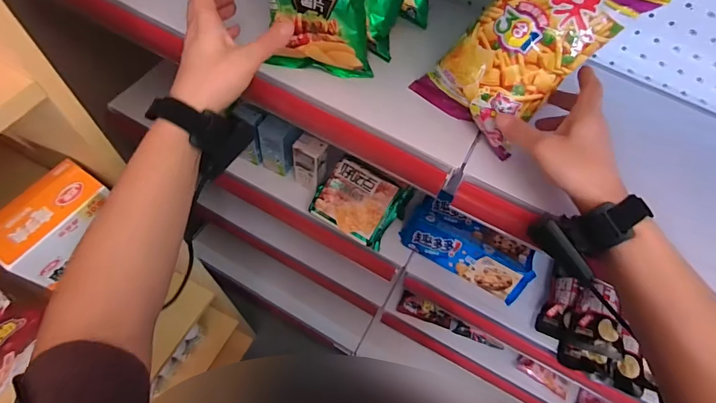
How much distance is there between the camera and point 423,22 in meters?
0.54

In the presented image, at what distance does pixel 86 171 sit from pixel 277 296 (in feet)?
3.29

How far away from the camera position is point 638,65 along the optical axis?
0.54 meters

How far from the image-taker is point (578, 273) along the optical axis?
0.38m

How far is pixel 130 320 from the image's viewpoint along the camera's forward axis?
0.35 meters

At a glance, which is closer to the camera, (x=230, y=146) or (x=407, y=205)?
(x=230, y=146)

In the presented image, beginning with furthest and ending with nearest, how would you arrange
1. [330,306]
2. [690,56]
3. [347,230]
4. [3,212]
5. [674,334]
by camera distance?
1. [330,306]
2. [347,230]
3. [690,56]
4. [3,212]
5. [674,334]

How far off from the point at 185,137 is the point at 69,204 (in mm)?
199

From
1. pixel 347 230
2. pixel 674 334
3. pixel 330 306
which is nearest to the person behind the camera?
pixel 674 334

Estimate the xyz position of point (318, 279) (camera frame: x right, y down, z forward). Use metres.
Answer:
(-0.107, 0.213, 1.083)

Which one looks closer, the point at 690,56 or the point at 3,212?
the point at 3,212

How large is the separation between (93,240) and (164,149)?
0.09 metres

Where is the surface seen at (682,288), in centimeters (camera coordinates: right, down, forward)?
(25.4, 6.8, 30.7)

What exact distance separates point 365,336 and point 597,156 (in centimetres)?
107.6

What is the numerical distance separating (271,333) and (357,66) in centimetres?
117.0

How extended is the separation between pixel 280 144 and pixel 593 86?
0.50m

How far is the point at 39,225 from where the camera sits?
1.414 ft

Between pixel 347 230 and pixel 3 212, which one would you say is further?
pixel 347 230

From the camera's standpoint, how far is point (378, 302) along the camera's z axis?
103.4cm

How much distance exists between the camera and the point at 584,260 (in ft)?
1.22

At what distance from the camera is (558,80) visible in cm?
39.7

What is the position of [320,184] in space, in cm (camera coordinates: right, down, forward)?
(-7.0, -3.1, 74.7)

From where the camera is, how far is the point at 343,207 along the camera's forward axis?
702 mm
